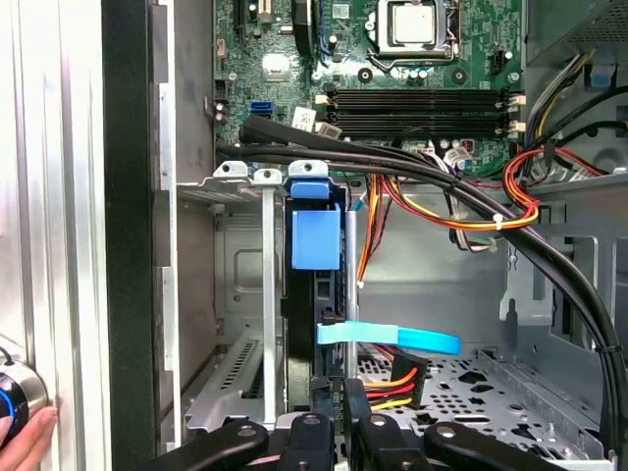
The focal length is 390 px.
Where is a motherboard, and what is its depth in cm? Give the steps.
Location: (374, 69)
Opposite edges: (216, 87), (520, 87)
Apparent size = 520 − 216 = 304 px
True size ≈ 24.2 cm
Distance = focal length × true size ÷ apparent size = 390 × 24.2 ÷ 304 = 31.0 cm
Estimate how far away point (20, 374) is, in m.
0.326
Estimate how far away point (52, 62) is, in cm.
32.5
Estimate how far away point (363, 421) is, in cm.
11.3
